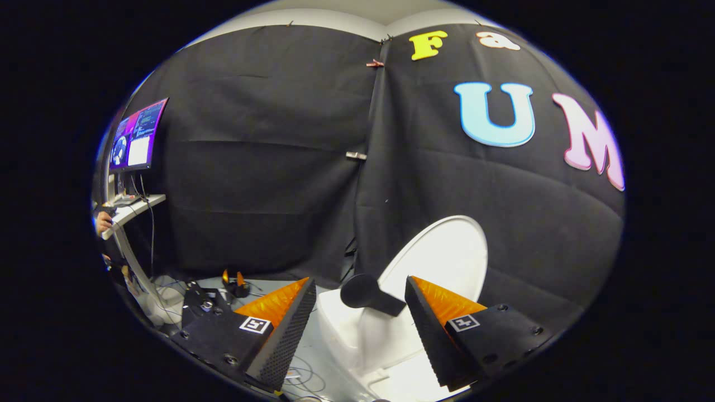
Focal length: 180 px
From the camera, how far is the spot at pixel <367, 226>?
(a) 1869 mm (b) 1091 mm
b
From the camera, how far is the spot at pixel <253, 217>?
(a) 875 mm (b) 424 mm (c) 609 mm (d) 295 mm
a
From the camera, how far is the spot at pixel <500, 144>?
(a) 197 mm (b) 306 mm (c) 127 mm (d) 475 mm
d
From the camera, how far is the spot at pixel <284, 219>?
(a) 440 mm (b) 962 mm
b
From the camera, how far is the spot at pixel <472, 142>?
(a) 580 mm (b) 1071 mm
a
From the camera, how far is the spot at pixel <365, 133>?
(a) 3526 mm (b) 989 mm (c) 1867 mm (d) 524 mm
b
